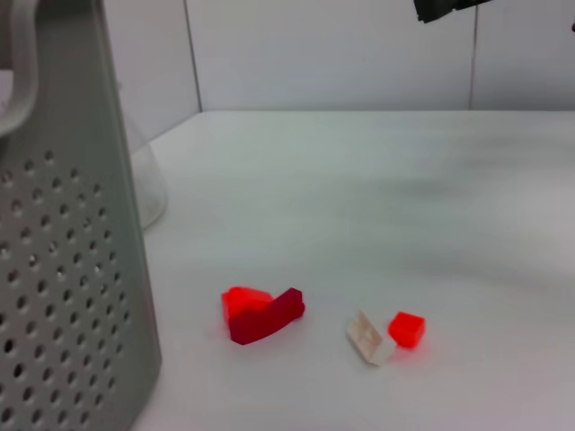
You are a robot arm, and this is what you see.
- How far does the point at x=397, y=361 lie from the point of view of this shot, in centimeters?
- Approx. 29.4 centimeters
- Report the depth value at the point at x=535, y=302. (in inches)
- Approx. 13.1 inches
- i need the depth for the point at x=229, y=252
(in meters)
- Approx. 0.420 meters
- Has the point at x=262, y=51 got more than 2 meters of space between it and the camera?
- Nope
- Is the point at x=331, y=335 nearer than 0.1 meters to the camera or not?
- Nope
